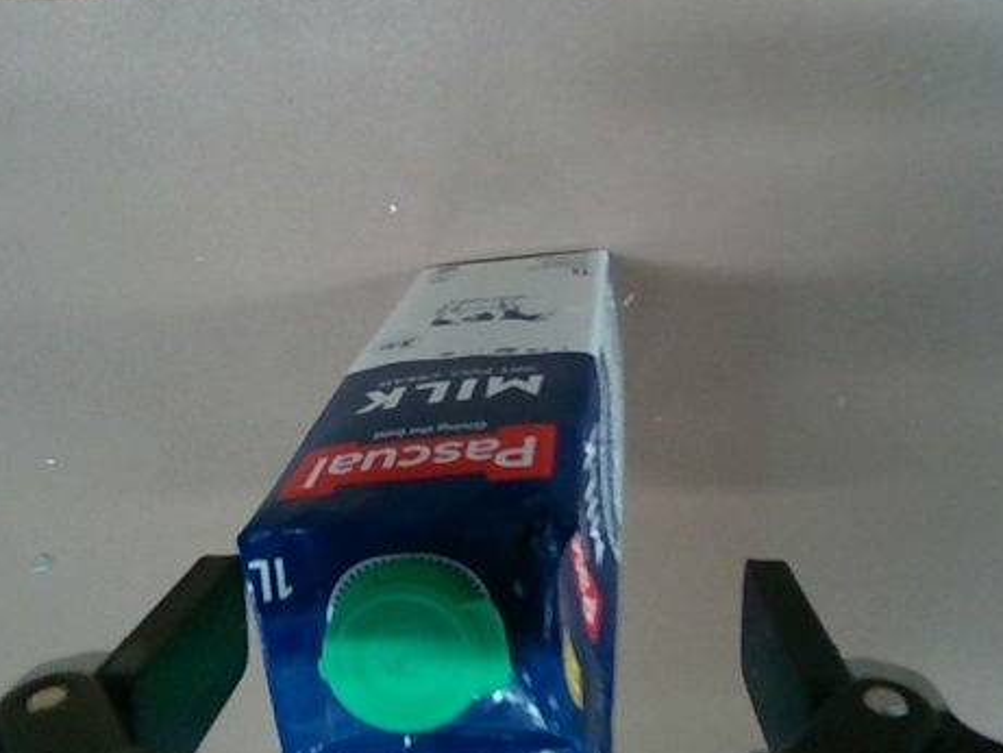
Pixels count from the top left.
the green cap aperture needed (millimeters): 34
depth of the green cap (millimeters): 154
